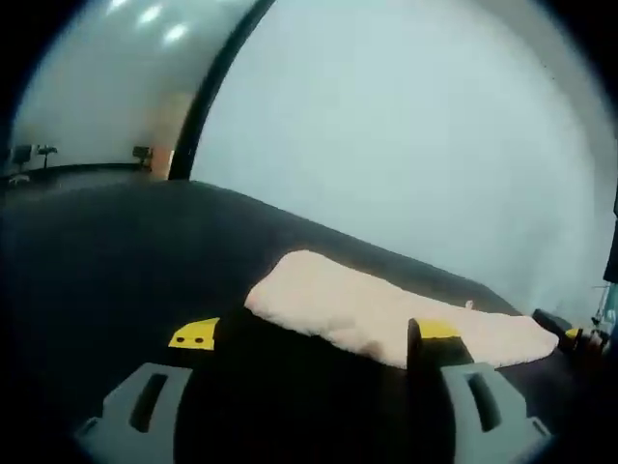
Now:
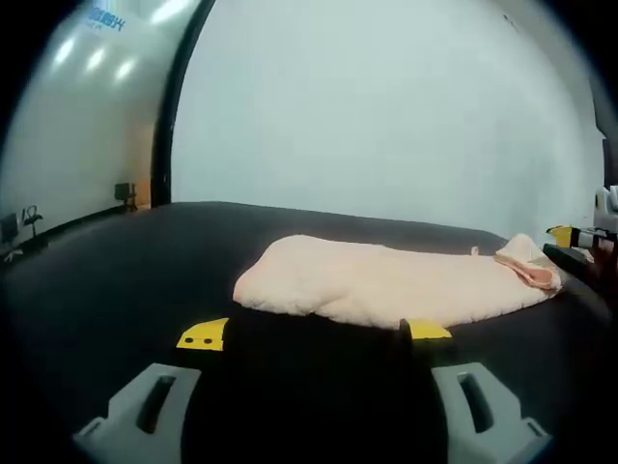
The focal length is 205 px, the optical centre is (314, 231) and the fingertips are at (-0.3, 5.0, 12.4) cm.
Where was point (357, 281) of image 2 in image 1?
[364, 313]
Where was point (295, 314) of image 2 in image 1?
[302, 333]
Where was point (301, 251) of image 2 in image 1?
[314, 269]
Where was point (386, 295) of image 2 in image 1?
[388, 331]
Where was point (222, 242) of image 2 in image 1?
[241, 240]
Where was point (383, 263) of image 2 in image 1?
[388, 300]
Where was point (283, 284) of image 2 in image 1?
[294, 300]
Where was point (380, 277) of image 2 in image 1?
[386, 314]
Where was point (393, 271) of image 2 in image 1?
[397, 310]
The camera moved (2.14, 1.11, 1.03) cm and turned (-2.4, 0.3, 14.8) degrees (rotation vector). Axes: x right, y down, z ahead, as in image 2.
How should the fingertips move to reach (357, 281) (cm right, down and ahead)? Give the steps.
Match in image 1: (364, 313)
Lens distortion: too large to triangulate
Depth by eye ≈ 13.9 cm
Right of the camera ≈ 3.1 cm
Down from the camera ≈ 3.5 cm
From the fingertips = (right, down, depth) - fingertips = (3.1, 3.5, 13.9) - (-0.3, 5.0, 12.4) = (3.4, -1.5, 1.5) cm
If I closed now, would that point be between the fingertips? maybe
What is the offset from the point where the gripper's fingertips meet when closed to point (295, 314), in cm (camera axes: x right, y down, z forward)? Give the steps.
Match in image 1: (302, 333)
Lens distortion: small
Corrected for the turn = (302, 333) rotated by (2.4, -0.3, -14.8) degrees = (326, 322)
Disparity in x = 326 - 295 = 31 px
Pixels from centre = 326 - 314 = 12 px
Depth = (focal length × move right - pixels from centre × move ahead) / disparity = (205 × 2.14 - 12 × 1.03) / 31 = (438.7 - 12.36) / 31 = 426.34 / 31 = 13.8 cm
Right of the camera ≈ -1.3 cm
Down from the camera ≈ 5.9 cm
From the fingertips = (right, down, depth) - fingertips = (-1.3, 5.9, 13.8) - (-0.3, 5.0, 12.4) = (-1.0, 0.9, 1.4) cm
If I closed now, would that point be between the fingertips? maybe
